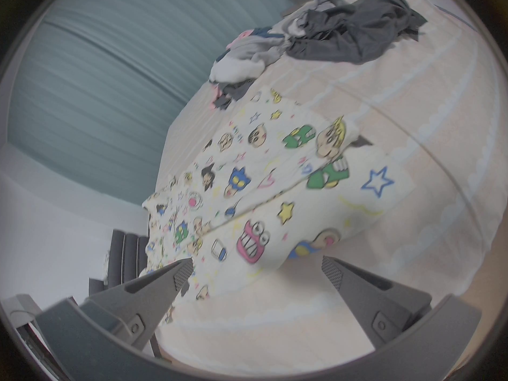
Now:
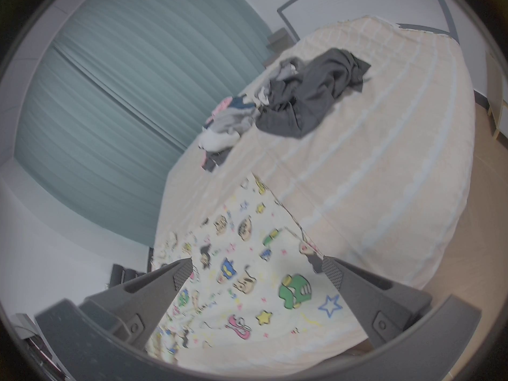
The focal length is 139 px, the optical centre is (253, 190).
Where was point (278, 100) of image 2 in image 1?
[320, 28]
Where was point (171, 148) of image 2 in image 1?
[174, 101]
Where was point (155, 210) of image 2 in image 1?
[156, 169]
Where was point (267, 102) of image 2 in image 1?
[301, 33]
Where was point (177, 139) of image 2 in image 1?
[180, 90]
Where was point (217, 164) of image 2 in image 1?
[234, 99]
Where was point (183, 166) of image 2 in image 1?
[187, 115]
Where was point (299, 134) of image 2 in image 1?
[358, 60]
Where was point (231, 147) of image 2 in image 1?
[253, 79]
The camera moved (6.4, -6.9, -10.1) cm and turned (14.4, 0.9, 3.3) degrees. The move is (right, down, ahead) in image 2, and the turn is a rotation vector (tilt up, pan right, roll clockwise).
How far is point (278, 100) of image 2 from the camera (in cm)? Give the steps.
Match in image 1: (320, 28)
Lens distortion: too large to triangulate
Depth by eye ≈ 40.3 cm
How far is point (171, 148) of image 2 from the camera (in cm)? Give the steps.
Match in image 1: (174, 101)
Lens distortion: too large to triangulate
Depth by eye ≈ 135.6 cm
